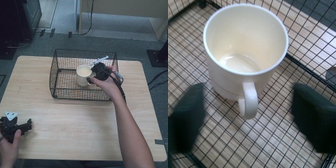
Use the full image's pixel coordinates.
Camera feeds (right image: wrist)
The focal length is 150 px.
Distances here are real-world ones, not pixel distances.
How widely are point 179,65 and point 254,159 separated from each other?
0.559 feet

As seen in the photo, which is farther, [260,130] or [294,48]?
[294,48]

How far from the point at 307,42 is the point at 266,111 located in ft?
0.474

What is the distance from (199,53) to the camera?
0.773 ft

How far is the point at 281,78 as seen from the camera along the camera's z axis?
24.3 cm

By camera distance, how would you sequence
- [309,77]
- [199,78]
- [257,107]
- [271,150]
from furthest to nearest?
[309,77]
[199,78]
[271,150]
[257,107]

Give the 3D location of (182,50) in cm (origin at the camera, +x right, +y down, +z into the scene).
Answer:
(-11.1, -5.3, 23.2)

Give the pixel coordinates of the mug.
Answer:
[245, 52]

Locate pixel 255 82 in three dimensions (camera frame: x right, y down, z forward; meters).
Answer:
(0.003, -0.002, 0.142)

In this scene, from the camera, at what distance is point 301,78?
248 millimetres

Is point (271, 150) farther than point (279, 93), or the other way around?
point (279, 93)

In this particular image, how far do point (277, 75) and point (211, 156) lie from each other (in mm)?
150

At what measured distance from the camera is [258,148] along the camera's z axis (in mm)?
199

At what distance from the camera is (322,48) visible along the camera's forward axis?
274 mm

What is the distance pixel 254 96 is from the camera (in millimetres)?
128

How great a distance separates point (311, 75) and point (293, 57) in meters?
0.040

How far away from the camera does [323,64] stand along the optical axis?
26.3 cm

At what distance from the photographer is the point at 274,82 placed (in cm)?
23.8
